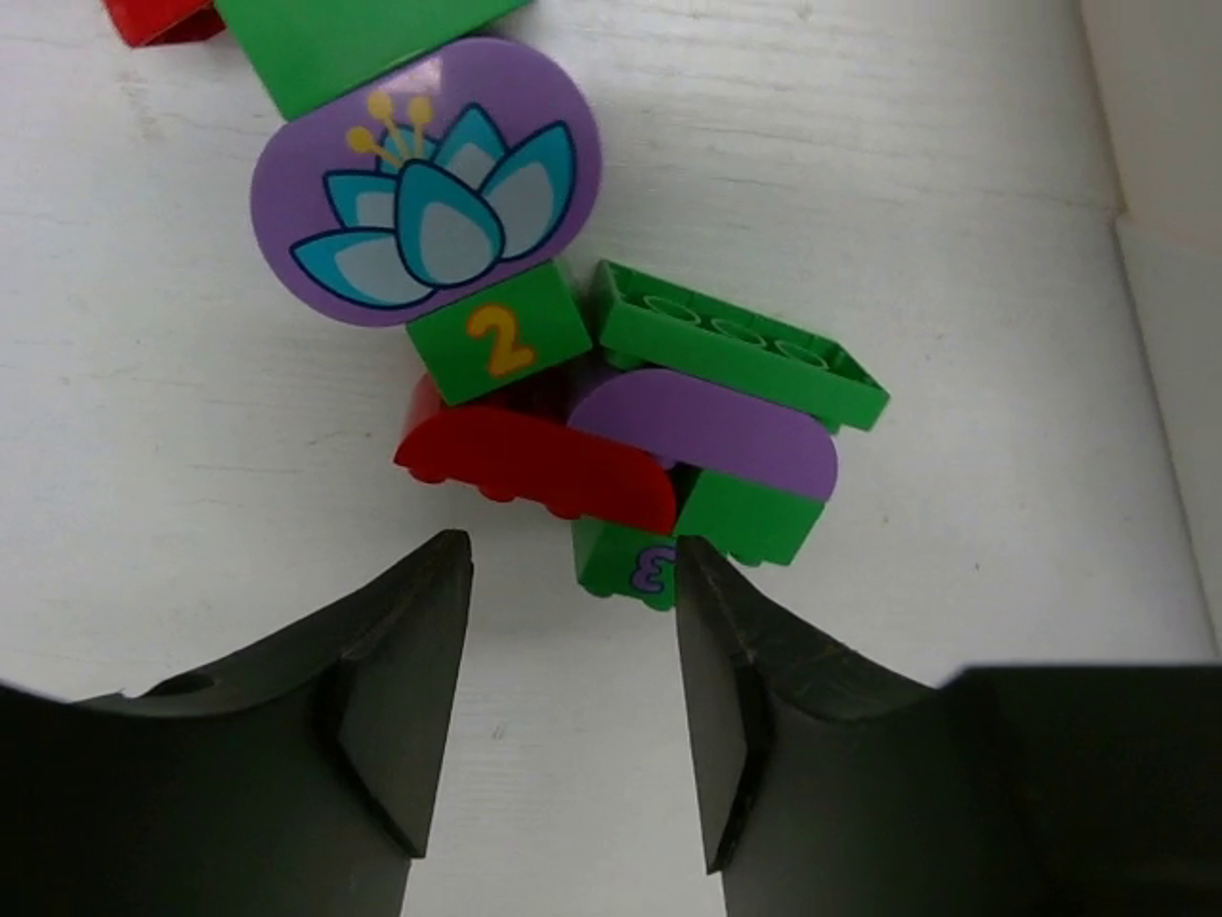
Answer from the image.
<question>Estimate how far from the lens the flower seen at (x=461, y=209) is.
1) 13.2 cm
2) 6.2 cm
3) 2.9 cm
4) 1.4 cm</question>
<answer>1</answer>
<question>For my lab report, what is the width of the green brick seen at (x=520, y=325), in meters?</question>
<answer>0.018 m</answer>
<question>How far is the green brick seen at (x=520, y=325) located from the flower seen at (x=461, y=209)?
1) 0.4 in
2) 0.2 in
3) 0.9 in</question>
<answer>3</answer>
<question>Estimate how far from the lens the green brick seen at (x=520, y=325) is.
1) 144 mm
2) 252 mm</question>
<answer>1</answer>
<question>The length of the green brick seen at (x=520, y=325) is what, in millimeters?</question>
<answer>32 mm</answer>
